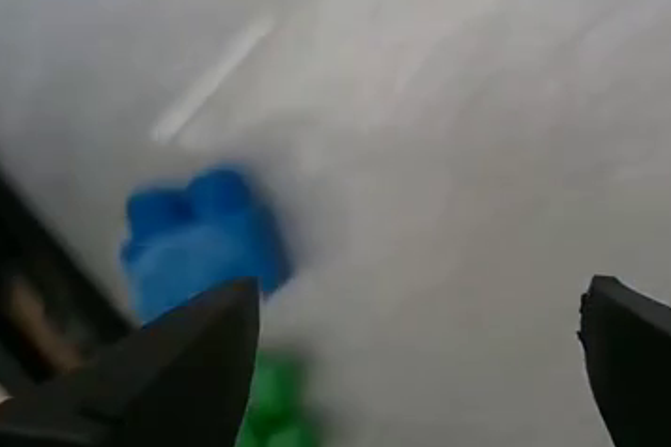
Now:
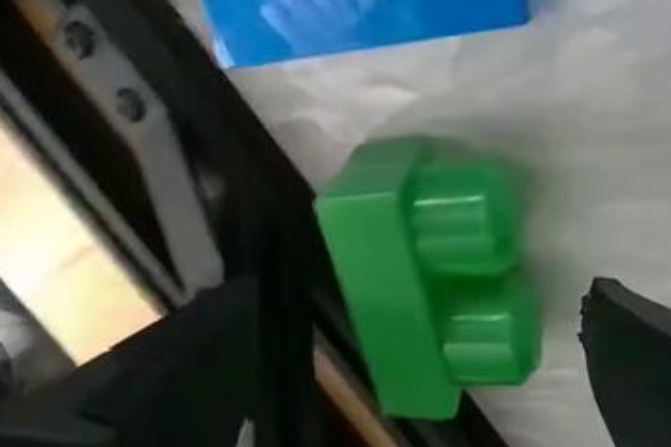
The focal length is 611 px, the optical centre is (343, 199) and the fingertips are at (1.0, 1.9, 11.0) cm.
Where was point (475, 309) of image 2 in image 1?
[278, 438]
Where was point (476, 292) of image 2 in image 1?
[277, 426]
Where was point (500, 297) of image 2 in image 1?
[290, 429]
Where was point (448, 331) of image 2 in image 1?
out of view
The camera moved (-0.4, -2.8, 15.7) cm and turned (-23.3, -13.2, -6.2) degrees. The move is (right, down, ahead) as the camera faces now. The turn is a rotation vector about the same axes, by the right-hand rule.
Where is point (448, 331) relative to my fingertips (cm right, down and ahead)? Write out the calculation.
Match in image 1: out of view, so can't triangulate
Estimated depth ~ 13.8 cm
Right of the camera = (x - centre x) * depth / focal length = (448 - 343) * 13.8 / 611 = 2.4 cm
Down from the camera = (y - centre y) * depth / focal length = (331 - 199) * 13.8 / 611 = 3.0 cm
From the fingertips = (right, down, depth) - fingertips = (2.4, 3.0, 13.8) - (1.0, 1.9, 11.0) = (1.4, 1.1, 2.8) cm
Between the fingers? no
